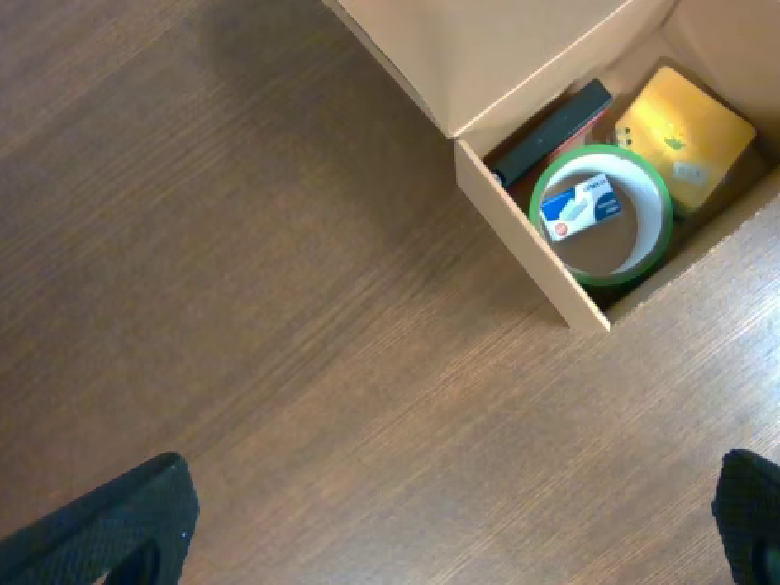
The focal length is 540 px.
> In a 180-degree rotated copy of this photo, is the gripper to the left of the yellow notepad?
No
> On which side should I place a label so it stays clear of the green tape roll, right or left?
Left
